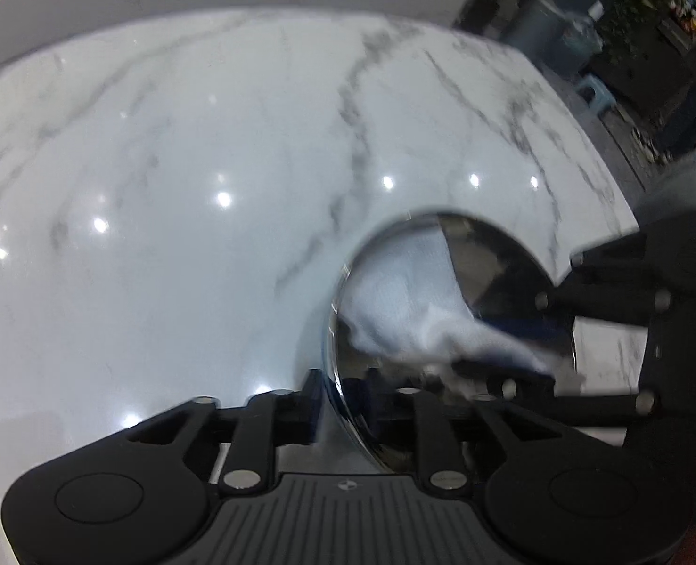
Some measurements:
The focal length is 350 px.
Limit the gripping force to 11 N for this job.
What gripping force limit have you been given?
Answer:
11 N
The spot at pixel (584, 198) vs the spot at pixel (214, 228), which is nearer the lens?
Answer:
the spot at pixel (214, 228)
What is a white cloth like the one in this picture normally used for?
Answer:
Wiping or drying things
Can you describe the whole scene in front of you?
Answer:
Your black gripper is at the bottom of the view, over a shiny round metal container with something white and cloth-like in it. The container is on a glossy white surface with grey marble veins and reflected spots of light. Another dark mechanical part reaches in from the right, and the floor beyond the surface is blurry, with a small pale blue object on it.
Measure how far the blurred pale blue stool near (596, 91) and the spot at pixel (214, 228) are from each other.
Answer:
about 217.3 cm
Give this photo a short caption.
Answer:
Gripper over a round metal container on marble
